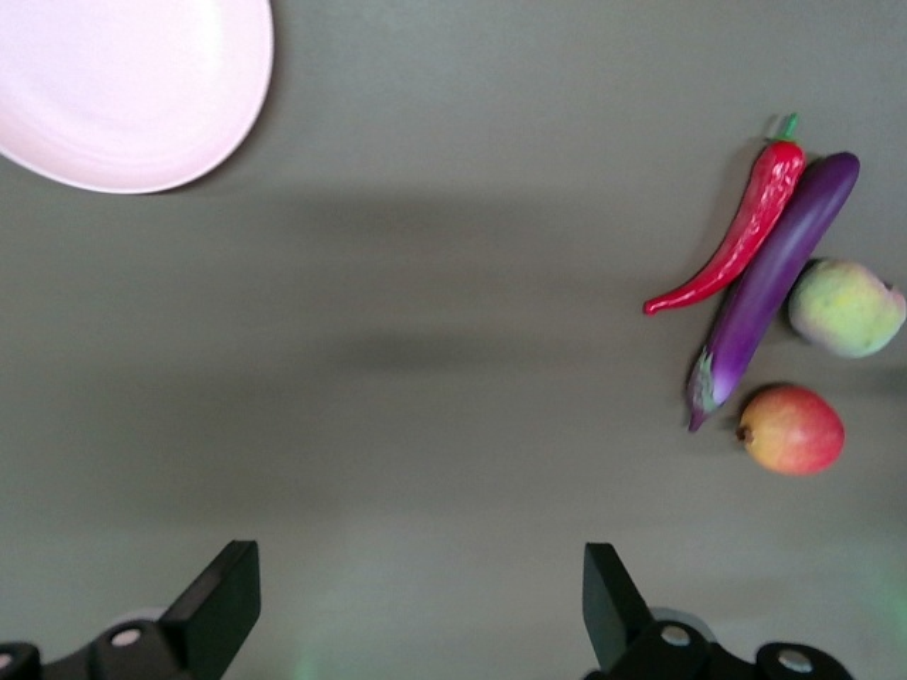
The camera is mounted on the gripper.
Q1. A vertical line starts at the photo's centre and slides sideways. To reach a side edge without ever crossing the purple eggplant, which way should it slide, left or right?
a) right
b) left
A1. b

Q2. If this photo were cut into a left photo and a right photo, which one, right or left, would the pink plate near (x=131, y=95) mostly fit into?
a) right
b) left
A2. b

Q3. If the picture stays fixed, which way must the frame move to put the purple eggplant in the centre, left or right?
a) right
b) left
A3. a

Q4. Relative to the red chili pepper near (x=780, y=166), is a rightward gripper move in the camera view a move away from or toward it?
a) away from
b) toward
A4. b

